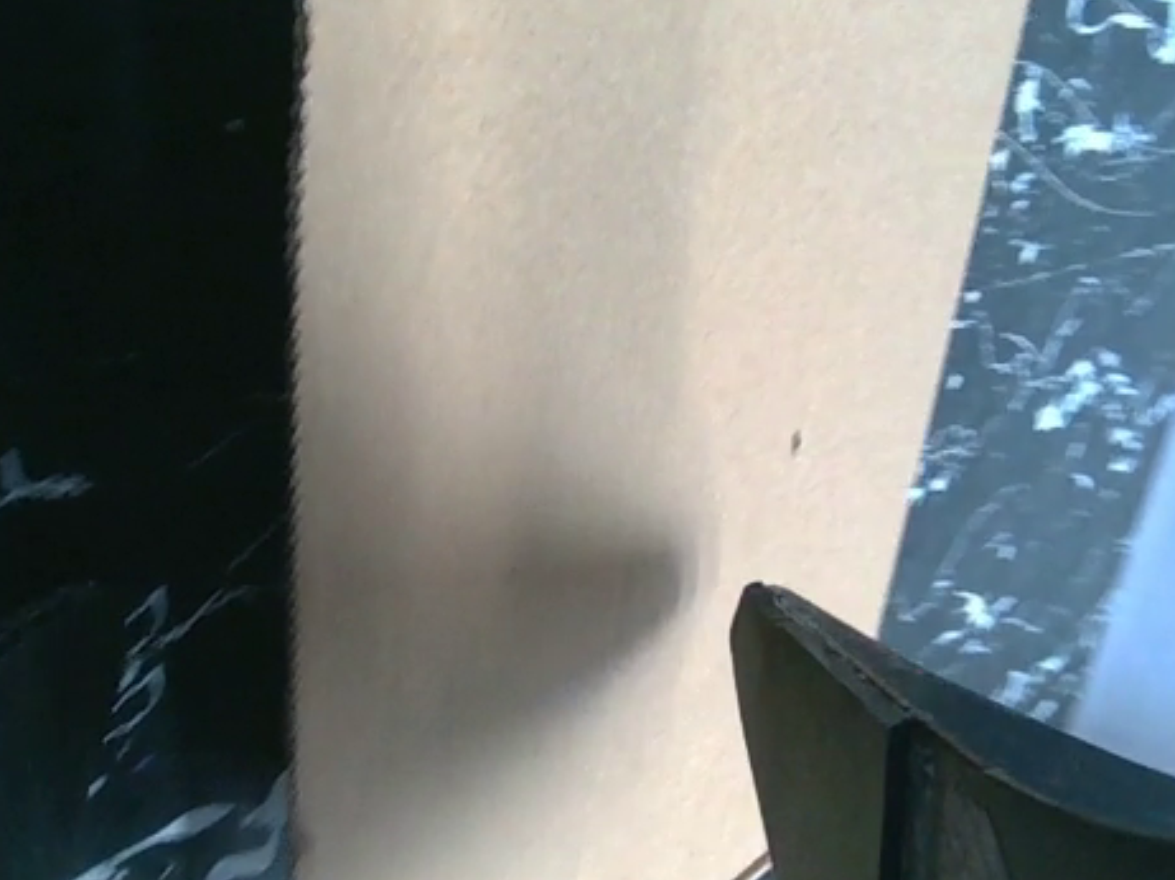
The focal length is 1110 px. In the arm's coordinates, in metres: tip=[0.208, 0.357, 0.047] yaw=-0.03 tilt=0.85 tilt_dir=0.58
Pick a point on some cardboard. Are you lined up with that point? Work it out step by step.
Cardboard: pixel (659, 59)
Where the gripper would land if it went straight down: (419, 607)
Gap right in the picture: about 0.015 m
Gap up in the picture: about 0.070 m
Picture right, in the arm's axes = (cos(yaw), sin(yaw)) = (cos(-0.03), sin(-0.03)) = (1.000, -0.030)
Picture up, in the arm's axes = (-sin(yaw), cos(yaw)) = (0.030, 1.000)
Move = gap right * picture right + gap up * picture up = 0.015 * (1.000, -0.030) + 0.070 * (0.030, 1.000) = (0.017, 0.070) m
Target = tip + move = (0.208, 0.357) + (0.017, 0.070) = (0.225, 0.427) m
Distance to move = sqrt(0.017^2 + 0.070^2) = 0.072 m
Lined up (within 0.02 m)? 0.072 >= 0.02, so no
